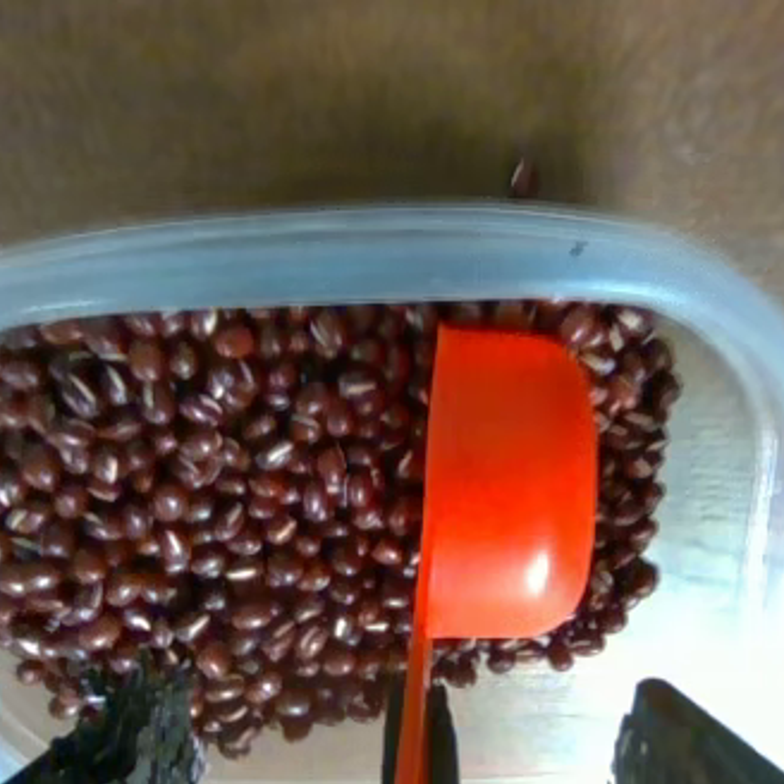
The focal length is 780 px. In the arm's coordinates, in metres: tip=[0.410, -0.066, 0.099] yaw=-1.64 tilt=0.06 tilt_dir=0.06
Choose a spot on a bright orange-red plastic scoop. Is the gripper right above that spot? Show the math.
Bright orange-red plastic scoop: at (510, 469)
Where the gripper would land: (418, 557)
Gap right in the picture ≈ 0.015 m
Gap up in the picture ≈ 0.014 m
Picture right, in the arm's axes = (cos(yaw), sin(yaw)) = (cos(-1.64), sin(-1.64)) = (-0.069, -0.998)
Picture up, in the arm's axes = (-sin(yaw), cos(yaw)) = (0.998, -0.069)
Move = gap right × picture right + gap up × picture up = 0.015 × (-0.069, -0.998) + 0.014 × (0.998, -0.069) = (0.013, -0.016) m
New position = tip + move = (0.410, -0.066) + (0.013, -0.016) = (0.423, -0.082) m
Length of the move = √(0.013² + (-0.016)²) = 0.021 m
Lined up (within 0.02 m)? 0.021 ≥ 0.02, so no
